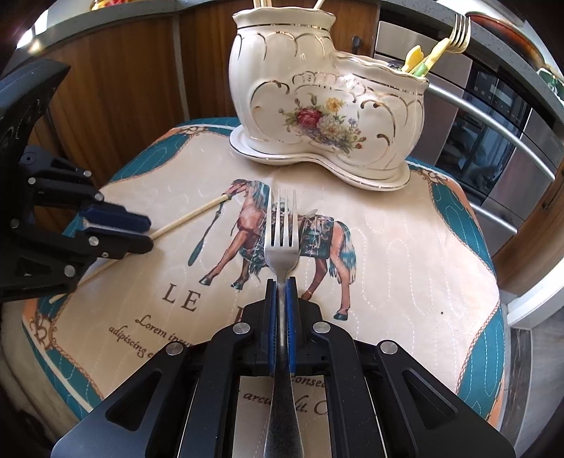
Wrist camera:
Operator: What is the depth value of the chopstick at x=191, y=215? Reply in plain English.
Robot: Roughly 6.6 in from the viewpoint.
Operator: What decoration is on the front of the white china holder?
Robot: A floral bouquet with gold trim
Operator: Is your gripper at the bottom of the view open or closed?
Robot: It is closed around the handle of a fork.
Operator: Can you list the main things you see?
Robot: Forks, wooden stick, white china holder, printed table cover, oven, cabinets
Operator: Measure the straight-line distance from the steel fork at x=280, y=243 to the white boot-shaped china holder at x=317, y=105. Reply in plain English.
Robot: My estimate is 4.2 in.
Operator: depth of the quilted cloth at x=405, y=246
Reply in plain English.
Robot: Roughly 6.0 in.
